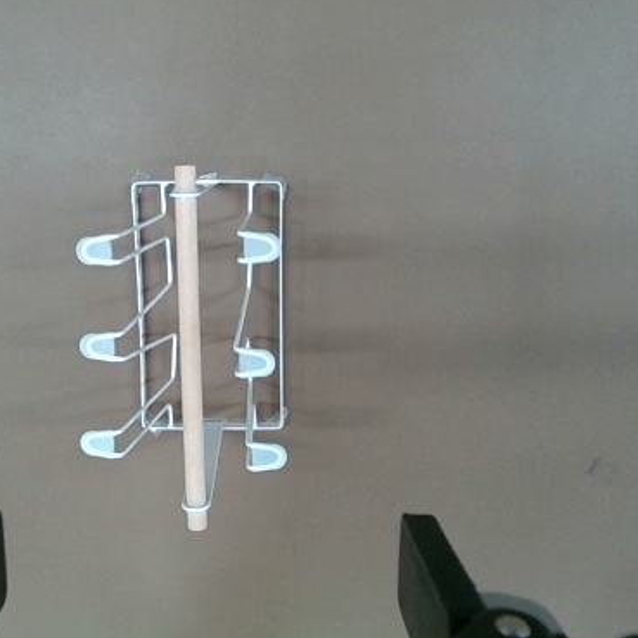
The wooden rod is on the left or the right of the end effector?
left
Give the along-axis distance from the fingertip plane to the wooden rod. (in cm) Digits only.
26.6
